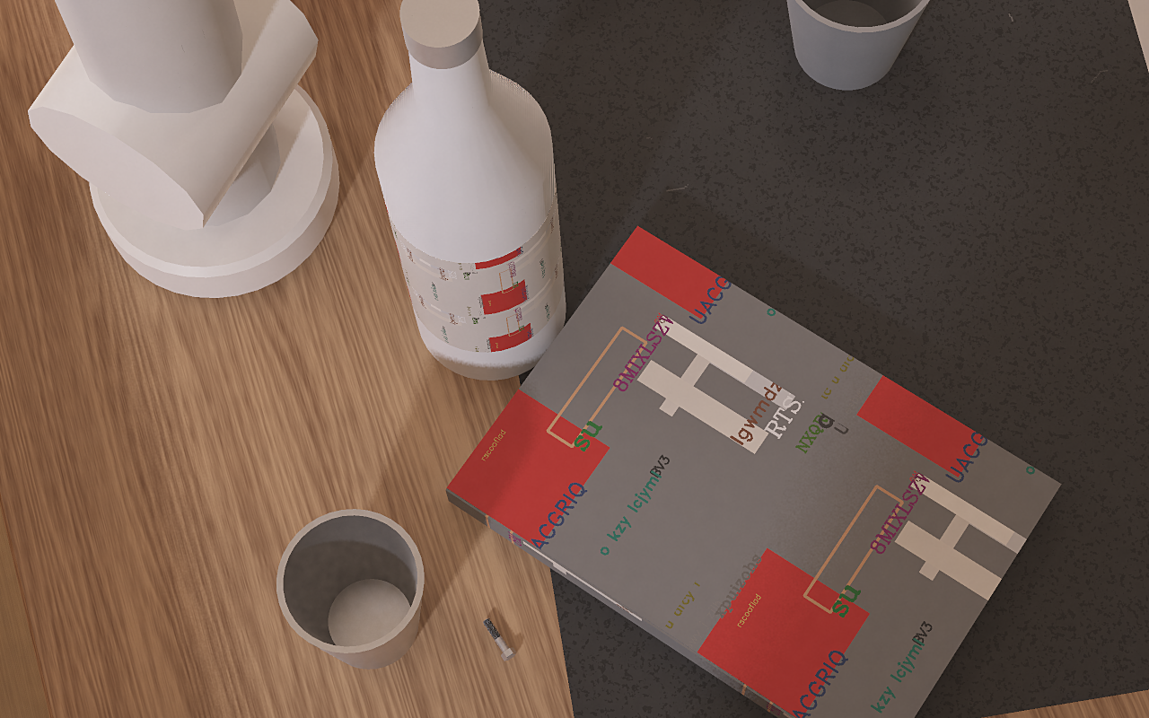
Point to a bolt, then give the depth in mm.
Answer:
(499, 641), 1016 mm

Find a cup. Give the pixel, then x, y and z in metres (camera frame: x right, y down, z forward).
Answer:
(353,587), at (-0.107, 0.110, 1.029)

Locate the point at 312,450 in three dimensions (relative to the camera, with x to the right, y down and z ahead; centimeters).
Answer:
(-13.0, 4.5, 105.8)

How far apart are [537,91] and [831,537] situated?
288 millimetres

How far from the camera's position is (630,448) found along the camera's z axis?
1033 millimetres

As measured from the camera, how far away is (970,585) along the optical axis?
1004 millimetres

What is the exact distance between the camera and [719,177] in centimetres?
110.4

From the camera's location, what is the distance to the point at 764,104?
1.12 m

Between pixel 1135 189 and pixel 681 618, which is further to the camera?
pixel 1135 189

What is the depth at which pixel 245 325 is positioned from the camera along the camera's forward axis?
3.551 ft

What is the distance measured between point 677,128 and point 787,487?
0.21m

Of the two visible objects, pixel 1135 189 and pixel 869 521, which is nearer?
pixel 869 521

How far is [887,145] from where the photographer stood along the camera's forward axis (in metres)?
1.11

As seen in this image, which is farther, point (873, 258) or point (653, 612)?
point (873, 258)

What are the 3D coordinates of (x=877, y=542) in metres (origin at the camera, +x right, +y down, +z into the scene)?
(0.144, 0.087, 1.013)

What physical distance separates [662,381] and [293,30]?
24.5 cm

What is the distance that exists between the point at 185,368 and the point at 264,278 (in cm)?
6.0

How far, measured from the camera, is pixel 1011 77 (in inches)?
44.06

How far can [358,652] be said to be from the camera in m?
0.94
